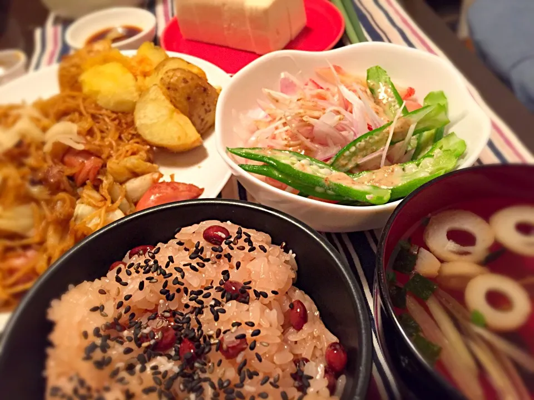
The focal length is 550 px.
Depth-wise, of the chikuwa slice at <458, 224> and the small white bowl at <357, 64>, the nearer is the chikuwa slice.
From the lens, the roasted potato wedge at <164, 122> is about 12.4 inches away.
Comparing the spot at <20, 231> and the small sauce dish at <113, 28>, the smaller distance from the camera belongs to the spot at <20, 231>.
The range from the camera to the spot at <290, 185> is 10.3 inches.
